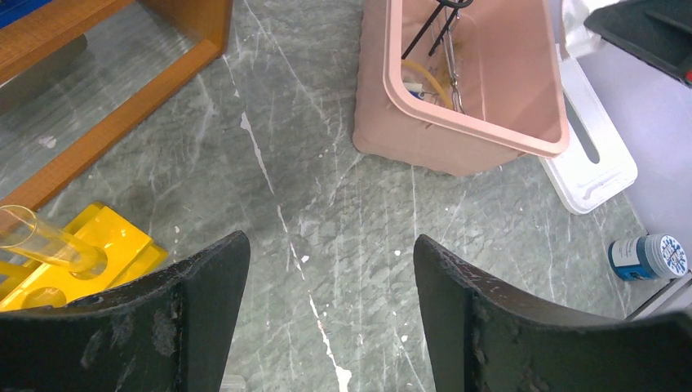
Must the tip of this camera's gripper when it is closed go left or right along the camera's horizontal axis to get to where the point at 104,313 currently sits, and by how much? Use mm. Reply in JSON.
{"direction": "left", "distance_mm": 38}

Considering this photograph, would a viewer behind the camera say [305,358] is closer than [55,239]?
No

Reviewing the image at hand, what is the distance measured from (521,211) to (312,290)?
33.4cm

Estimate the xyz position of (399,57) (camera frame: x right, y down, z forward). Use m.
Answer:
(0.047, -0.123, 0.307)

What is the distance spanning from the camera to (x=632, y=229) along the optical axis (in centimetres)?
59.9

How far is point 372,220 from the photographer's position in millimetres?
416

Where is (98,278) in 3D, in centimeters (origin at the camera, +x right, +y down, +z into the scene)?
(-16.1, 5.3, 22.8)

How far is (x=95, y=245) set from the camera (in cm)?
23.1

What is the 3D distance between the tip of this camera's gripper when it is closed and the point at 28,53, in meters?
0.196

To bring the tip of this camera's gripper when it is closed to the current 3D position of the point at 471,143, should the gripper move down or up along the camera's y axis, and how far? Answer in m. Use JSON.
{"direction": "up", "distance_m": 0.073}

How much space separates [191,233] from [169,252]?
26 mm

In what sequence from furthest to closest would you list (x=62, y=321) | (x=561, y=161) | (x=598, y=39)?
(x=561, y=161) → (x=598, y=39) → (x=62, y=321)

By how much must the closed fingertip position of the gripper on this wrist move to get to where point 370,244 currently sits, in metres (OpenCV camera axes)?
(0.035, 0.036, 0.257)

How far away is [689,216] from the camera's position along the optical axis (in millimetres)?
598

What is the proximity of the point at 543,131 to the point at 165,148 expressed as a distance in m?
0.401

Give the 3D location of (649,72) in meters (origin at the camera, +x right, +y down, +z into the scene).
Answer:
(0.517, -0.213, 0.591)

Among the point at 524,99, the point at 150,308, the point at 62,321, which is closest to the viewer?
the point at 62,321

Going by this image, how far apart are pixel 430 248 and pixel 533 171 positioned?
0.504 m

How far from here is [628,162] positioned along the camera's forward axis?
0.621 m

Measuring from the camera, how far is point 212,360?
10.9 centimetres

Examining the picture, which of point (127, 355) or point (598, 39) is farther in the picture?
point (598, 39)

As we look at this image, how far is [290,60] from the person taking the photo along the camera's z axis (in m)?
0.439

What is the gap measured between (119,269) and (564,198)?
0.587m

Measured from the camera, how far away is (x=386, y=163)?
44.7 centimetres

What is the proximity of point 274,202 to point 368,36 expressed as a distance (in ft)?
0.761

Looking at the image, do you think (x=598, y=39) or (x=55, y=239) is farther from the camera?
(x=598, y=39)

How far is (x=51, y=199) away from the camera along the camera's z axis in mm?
305
